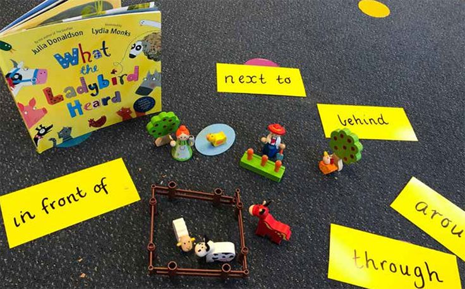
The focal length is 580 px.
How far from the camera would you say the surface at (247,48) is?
1.336 meters.
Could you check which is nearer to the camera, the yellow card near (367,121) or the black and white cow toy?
The black and white cow toy.
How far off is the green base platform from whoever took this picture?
1.073 meters.
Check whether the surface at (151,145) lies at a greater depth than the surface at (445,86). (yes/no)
No.
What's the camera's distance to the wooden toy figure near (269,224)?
0.974 meters.
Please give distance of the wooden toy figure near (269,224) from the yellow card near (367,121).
0.362 meters.
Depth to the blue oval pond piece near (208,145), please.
1.114 meters.
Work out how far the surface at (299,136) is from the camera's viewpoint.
1.159 meters.
